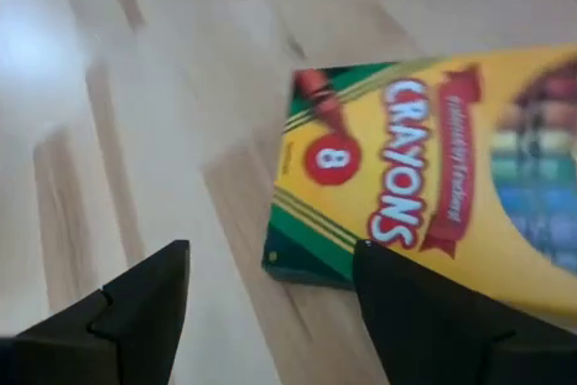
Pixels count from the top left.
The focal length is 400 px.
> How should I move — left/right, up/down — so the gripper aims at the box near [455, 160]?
0.046 m right; 0.026 m up
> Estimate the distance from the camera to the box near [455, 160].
approximately 0.103 m
